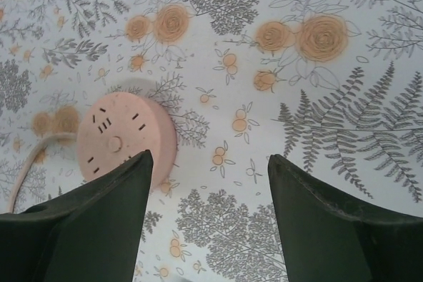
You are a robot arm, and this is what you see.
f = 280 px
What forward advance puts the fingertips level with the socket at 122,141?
7.5 cm
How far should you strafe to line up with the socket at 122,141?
left: 8.3 cm
